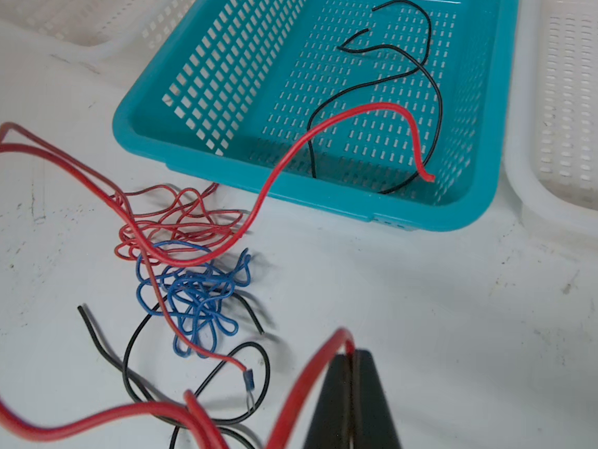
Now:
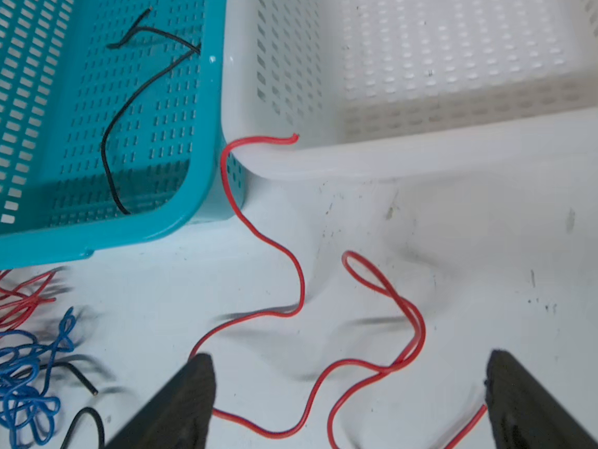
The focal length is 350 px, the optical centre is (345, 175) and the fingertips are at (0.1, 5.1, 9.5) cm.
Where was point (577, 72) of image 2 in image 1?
out of view
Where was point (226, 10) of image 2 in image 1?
[513, 66]
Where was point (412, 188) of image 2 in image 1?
[594, 273]
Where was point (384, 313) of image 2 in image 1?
[547, 381]
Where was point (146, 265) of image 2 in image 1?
[320, 240]
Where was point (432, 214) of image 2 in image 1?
out of view
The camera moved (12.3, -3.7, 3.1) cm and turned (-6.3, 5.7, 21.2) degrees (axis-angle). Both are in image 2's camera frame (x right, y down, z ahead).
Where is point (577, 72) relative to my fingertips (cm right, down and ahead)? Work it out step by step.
Same point in image 1: out of view, so can't triangulate
Depth ≈ 26.0 cm
Right of the camera ≈ 17.2 cm
Down from the camera ≈ -7.1 cm
From the fingertips = (right, down, depth) - fingertips = (17.2, -7.1, 26.0) - (0.1, 5.1, 9.5) = (17.1, -12.2, 16.5) cm
If I closed now, would that point be between the fingertips? no
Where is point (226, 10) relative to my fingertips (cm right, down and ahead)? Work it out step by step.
Same point in image 1: (513, 66)
Lens distortion: small
Corrected for the turn = (513, 66) rotated by (6.3, -5.7, -21.2) degrees = (422, -21)
Parallax in x = 422 - 226 = 196 px
Pixels from centre = 422 - 345 = 77 px
Depth = (focal length * move right - pixels from centre * move ahead) / parallax = (350 * 12.3 - 77 * 3.1) / 196 = (4305 - 238.7) / 196 = 4066.3 / 196 = 20.7 cm
Right of the camera ≈ -7.1 cm
Down from the camera ≈ -9.1 cm
From the fingertips = (right, down, depth) - fingertips = (-7.1, -9.1, 20.7) - (0.1, 5.1, 9.5) = (-7.2, -14.2, 11.2) cm
If I closed now, would that point be between the fingertips? no
